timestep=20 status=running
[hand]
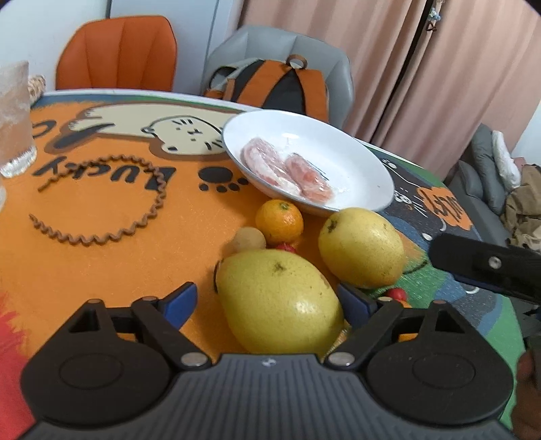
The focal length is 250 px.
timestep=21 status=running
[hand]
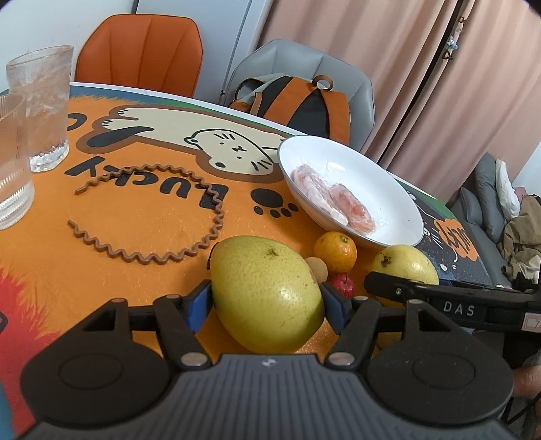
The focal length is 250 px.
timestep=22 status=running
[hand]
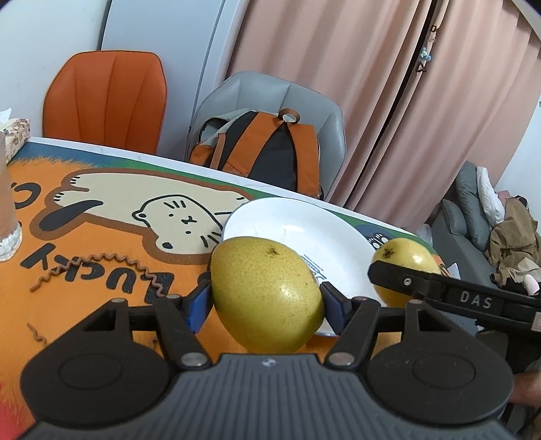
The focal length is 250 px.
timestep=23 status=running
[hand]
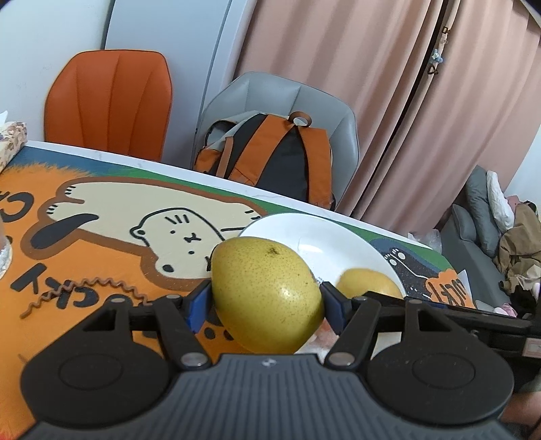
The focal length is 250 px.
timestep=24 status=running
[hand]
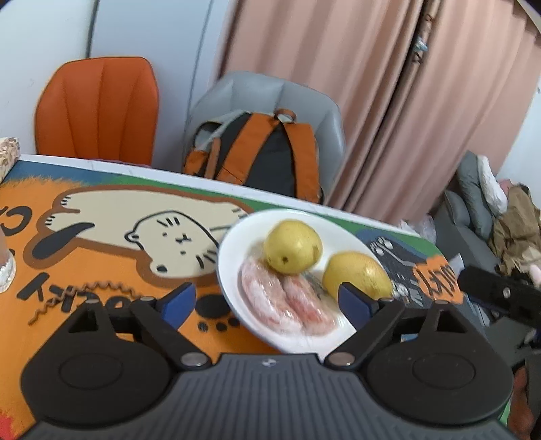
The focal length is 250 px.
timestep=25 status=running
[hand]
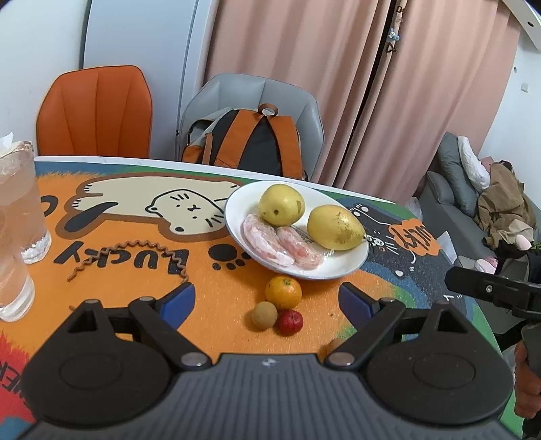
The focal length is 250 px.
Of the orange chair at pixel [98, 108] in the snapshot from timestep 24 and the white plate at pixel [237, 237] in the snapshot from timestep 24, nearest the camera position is the white plate.
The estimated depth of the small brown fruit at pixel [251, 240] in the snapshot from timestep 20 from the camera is 18.5 cm.
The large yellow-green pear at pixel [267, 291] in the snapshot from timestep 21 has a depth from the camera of 11.5 cm.
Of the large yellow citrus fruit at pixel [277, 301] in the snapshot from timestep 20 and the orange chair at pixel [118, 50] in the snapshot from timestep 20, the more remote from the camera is the orange chair.
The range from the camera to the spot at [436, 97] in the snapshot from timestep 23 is 113.9 cm.
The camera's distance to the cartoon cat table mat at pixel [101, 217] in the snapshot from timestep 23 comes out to 26.3 cm.
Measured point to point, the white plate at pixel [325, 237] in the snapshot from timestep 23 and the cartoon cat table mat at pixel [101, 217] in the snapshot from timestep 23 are 28.7 cm apart.
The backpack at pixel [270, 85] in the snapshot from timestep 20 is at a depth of 61.9 cm.
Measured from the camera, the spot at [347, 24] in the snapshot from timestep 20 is 101.5 cm away.
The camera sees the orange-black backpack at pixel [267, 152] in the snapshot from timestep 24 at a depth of 63.8 cm.
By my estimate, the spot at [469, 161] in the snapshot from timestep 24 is 156.0 cm from the camera.
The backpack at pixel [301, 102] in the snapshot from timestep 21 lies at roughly 65.2 cm from the camera.
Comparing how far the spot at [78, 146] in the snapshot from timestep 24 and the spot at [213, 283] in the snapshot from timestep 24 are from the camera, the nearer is the spot at [213, 283] in the snapshot from timestep 24.
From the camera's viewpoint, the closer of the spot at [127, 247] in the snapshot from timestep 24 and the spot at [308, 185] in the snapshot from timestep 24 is the spot at [127, 247] in the snapshot from timestep 24.
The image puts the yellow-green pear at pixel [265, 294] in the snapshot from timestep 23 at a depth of 11.6 cm.
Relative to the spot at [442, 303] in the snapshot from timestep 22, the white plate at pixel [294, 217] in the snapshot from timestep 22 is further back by 22.7 cm.
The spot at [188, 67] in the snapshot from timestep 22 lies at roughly 79.4 cm from the camera.
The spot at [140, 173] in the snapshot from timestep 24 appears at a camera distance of 38.7 cm.
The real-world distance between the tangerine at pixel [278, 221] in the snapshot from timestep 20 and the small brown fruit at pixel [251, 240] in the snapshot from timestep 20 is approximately 2.7 cm.
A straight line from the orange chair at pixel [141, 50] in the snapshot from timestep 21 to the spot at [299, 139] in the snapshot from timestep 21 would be 83.6 cm long.
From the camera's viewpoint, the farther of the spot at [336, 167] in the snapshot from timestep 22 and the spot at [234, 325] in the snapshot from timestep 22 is the spot at [336, 167] in the snapshot from timestep 22.
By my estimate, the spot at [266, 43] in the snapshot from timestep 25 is 116.8 cm from the camera.
